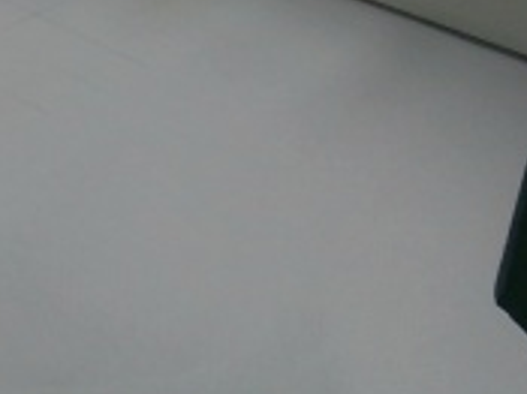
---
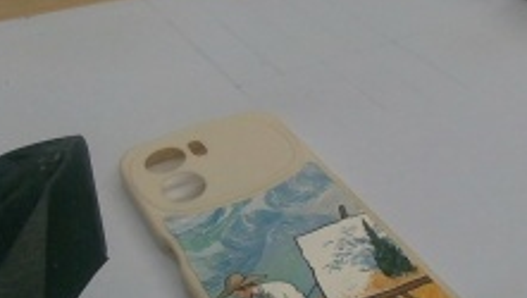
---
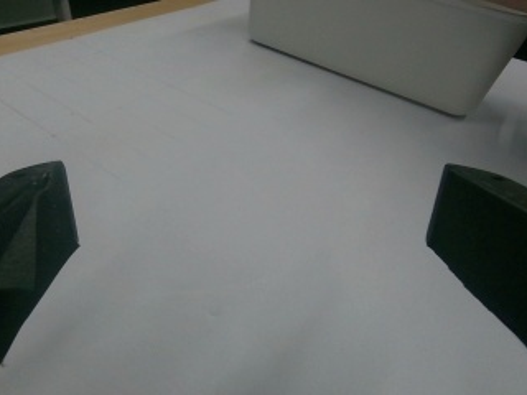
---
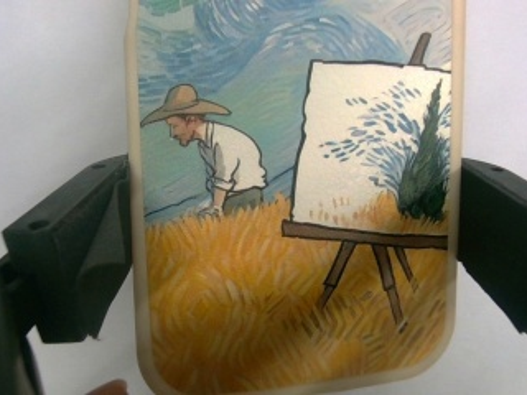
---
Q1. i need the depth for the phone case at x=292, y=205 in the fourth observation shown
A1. Approximately 0.077 m.

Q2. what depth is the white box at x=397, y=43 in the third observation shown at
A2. I'd say 0.404 m.

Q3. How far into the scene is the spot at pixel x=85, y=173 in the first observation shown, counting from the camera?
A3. It's 0.280 m away.

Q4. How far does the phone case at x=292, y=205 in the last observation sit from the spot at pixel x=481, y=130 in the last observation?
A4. approx 0.147 m

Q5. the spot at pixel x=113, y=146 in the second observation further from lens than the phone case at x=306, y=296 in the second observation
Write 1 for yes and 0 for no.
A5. 1

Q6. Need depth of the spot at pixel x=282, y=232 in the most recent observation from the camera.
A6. The camera is 0.076 m from the spot at pixel x=282, y=232 in the most recent observation.

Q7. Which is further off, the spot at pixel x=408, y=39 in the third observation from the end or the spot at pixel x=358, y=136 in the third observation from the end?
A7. My answer is the spot at pixel x=408, y=39 in the third observation from the end.

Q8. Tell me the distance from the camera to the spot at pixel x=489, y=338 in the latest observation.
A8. It's roughly 0.141 m from the lens.

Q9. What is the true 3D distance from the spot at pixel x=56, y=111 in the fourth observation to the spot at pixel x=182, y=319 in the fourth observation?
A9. It's about 0.089 m.

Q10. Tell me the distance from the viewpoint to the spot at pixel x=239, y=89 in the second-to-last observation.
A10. It's about 0.391 m away.

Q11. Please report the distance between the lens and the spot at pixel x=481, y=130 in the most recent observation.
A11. Somewhere near 0.174 m.

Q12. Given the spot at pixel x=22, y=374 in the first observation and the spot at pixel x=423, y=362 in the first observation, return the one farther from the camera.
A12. Looks like the spot at pixel x=423, y=362 in the first observation.

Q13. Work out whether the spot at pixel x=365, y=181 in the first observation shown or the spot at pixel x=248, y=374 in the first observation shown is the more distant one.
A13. the spot at pixel x=365, y=181 in the first observation shown

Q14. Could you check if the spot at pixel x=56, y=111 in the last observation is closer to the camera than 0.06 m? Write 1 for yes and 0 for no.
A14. 0

